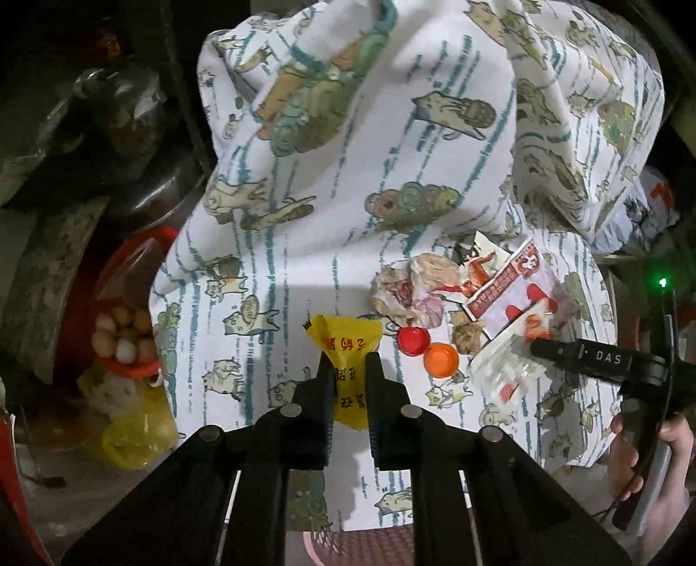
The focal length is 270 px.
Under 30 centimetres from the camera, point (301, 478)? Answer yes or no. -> Yes.
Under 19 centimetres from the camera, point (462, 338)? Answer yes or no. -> No.
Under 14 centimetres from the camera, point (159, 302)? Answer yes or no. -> No.
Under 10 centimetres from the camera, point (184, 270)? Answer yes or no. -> No.
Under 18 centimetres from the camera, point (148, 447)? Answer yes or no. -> No.
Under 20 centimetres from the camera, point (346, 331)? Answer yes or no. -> Yes.
